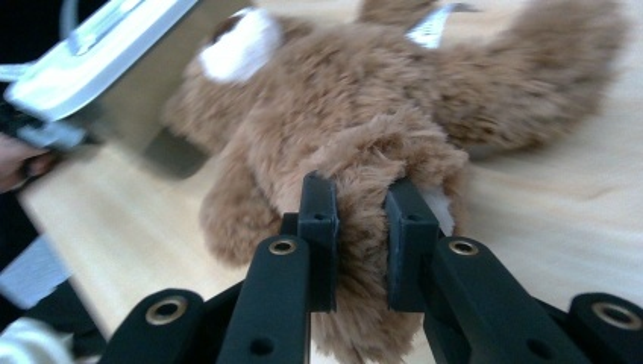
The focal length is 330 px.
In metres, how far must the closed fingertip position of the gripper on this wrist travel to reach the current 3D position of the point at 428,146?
0.044

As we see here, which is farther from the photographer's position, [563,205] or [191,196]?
[191,196]

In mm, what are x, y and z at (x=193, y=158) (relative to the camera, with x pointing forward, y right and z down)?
(357, -139, -25)

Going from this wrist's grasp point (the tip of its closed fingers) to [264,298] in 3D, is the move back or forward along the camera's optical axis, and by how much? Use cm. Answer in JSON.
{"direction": "back", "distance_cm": 5.4}

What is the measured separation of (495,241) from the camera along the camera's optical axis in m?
0.195

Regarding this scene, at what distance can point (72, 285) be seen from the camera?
1.245 ft

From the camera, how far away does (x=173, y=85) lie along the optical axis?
1.050 feet

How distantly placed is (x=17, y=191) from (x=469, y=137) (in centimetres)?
63.3

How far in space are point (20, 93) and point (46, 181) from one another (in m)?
0.216

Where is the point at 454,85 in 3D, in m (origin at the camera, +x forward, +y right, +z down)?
(0.205, 0.083, -0.060)

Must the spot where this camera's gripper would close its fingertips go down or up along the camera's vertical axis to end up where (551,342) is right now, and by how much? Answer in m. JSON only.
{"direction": "down", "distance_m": 0.017}

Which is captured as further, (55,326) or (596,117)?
(55,326)

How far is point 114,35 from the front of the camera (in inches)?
11.68

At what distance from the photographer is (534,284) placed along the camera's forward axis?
0.176 meters

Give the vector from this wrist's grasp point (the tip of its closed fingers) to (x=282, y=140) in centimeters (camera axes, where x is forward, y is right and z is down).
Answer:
(6.2, -2.9, -2.8)

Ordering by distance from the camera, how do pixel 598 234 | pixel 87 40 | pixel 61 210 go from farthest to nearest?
pixel 61 210 > pixel 87 40 > pixel 598 234

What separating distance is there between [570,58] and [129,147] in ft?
1.205

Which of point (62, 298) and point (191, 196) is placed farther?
point (62, 298)

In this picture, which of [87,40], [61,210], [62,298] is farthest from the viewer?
[61,210]

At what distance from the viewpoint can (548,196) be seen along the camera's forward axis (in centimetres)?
19.7

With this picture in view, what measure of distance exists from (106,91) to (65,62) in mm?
77

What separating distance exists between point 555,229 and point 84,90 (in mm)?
349

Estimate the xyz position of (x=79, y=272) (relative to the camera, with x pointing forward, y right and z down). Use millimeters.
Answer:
(330, -243, 91)

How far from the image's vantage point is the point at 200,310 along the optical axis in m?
0.060

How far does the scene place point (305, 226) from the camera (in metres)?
0.081

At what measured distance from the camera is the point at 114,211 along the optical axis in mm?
367

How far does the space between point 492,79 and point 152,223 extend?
31.9cm
